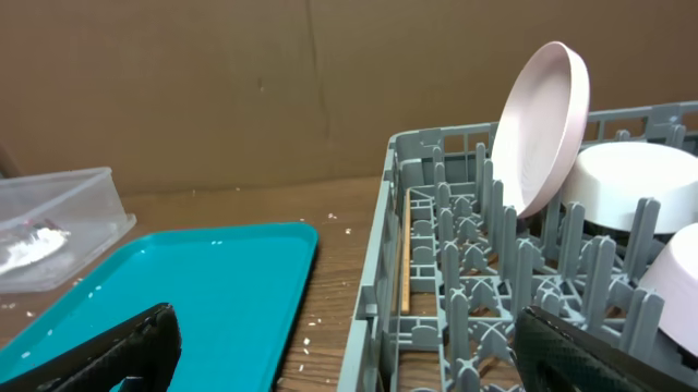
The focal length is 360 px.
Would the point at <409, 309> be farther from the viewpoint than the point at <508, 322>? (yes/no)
Yes
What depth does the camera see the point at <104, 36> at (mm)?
Approximately 602 millimetres
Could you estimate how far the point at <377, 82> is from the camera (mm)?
Approximately 562 millimetres
